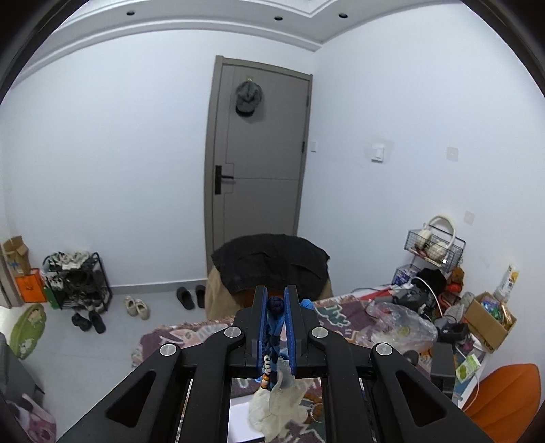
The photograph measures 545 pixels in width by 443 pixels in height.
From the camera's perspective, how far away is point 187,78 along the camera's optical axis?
116.8 cm

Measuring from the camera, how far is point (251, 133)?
1558 mm

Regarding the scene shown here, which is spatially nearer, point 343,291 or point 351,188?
point 351,188

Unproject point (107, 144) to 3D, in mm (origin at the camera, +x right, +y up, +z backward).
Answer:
(-1285, 707, -1110)

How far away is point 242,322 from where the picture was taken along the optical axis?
88 millimetres

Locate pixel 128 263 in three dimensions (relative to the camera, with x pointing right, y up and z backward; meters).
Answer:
(-1.299, -0.235, -1.529)

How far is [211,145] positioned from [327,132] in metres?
0.914

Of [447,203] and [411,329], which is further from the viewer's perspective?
[447,203]

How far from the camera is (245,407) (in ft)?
1.203

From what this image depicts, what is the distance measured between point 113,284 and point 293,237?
1.771 metres

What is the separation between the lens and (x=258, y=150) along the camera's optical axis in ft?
5.375

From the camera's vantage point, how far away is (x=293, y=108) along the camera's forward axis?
1.591 m

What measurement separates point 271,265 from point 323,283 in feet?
0.764

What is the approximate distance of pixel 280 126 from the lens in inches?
63.77

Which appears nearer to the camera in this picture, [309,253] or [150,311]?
[309,253]

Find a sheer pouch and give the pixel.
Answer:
[278, 409]

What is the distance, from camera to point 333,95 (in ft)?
4.349

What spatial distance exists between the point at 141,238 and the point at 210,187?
73.1 cm
